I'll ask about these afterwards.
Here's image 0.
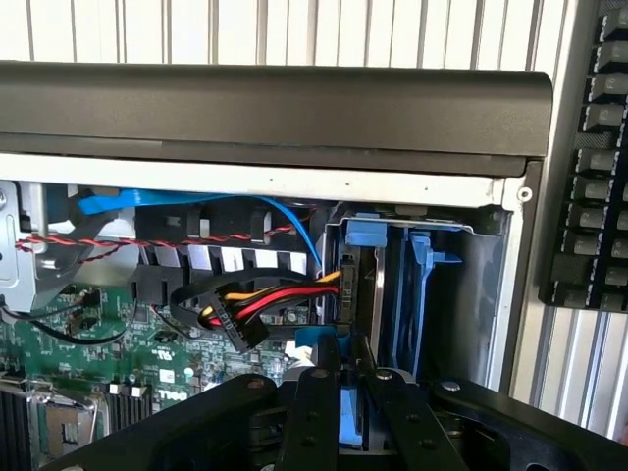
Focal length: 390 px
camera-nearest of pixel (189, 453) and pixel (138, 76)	pixel (189, 453)
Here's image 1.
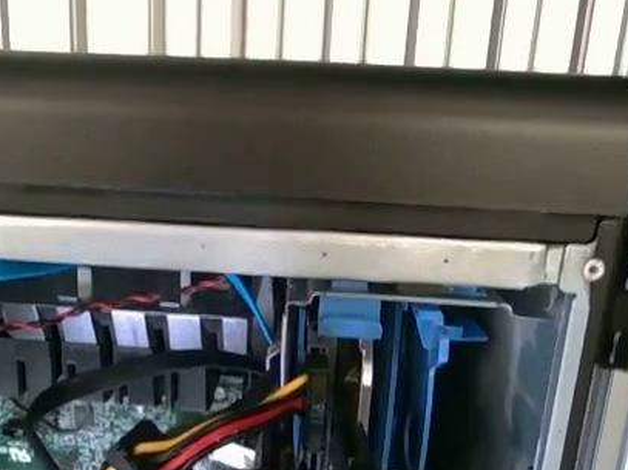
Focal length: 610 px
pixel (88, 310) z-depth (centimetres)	21.1
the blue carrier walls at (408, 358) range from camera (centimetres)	20.6
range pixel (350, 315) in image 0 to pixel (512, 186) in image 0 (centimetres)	8.1
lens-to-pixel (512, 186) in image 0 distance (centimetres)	13.4
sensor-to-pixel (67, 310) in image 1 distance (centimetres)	21.8
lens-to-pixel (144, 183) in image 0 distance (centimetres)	15.1
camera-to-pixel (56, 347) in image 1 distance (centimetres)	22.9
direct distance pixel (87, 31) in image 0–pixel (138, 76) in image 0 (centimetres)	23.9
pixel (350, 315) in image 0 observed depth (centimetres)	16.8
